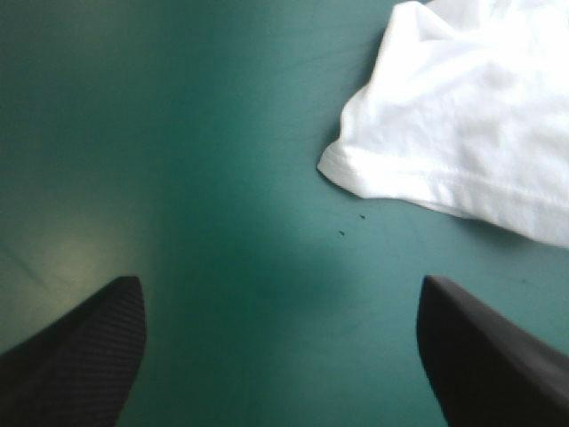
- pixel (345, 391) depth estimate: 8.3 inches.
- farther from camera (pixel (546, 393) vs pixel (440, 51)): Pixel (440, 51).
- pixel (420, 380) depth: 8.4 inches.
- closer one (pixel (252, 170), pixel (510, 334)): Pixel (510, 334).
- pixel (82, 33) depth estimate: 8.9 inches.
